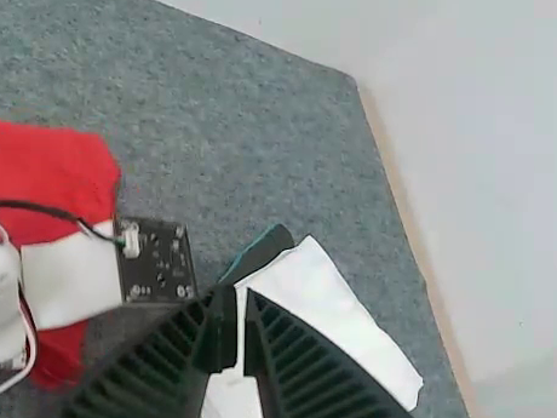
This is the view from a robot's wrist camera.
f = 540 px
Question: I'd like the distance from the camera to the spot at (99, 195). Answer in millimeters.
Answer: Roughly 412 mm.

Question: I want to know how far the spot at (357, 167) is from the camera. Answer in millimeters.
Answer: About 635 mm from the camera.

Question: Depth reading at the spot at (119, 138) (millimeters)?
Answer: It's 456 mm away.

